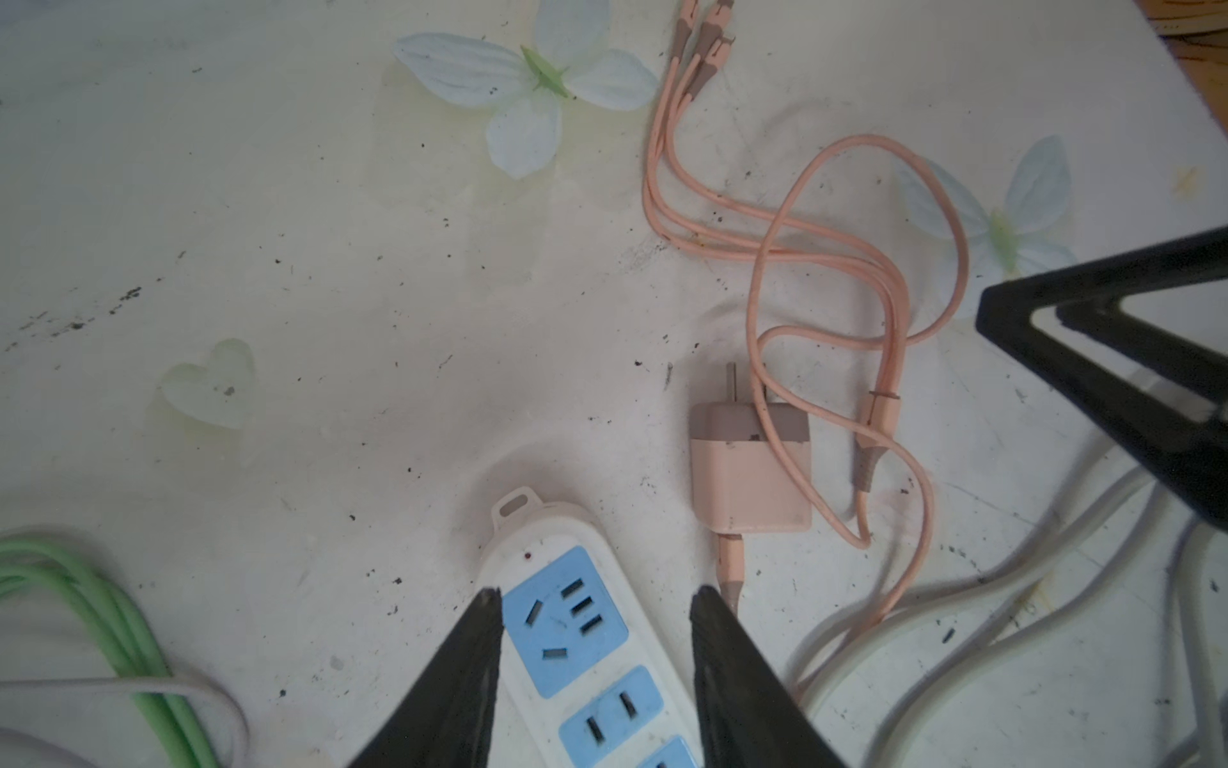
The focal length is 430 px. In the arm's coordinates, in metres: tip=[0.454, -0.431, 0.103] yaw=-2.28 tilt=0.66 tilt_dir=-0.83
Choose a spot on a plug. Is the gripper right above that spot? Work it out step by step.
Plug: pixel (749, 465)
Where the gripper would land: (579, 561)
Offset right in the picture ≈ 0.064 m
Offset up in the picture ≈ 0.030 m
Picture right, in the arm's axes = (cos(yaw), sin(yaw)) = (cos(-2.28), sin(-2.28)) = (-0.651, -0.759)
Picture up, in the arm's axes = (-sin(yaw), cos(yaw)) = (0.759, -0.651)
Move = offset right × picture right + offset up × picture up = 0.064 × (-0.651, -0.759) + 0.030 × (0.759, -0.651) = (-0.019, -0.068) m
Target = tip + move = (0.454, -0.431) + (-0.019, -0.068) = (0.435, -0.499) m
Length of the move = √((-0.019)² + (-0.068)²) = 0.071 m
Lined up (within 0.02 m)? 0.071 ≥ 0.02, so no
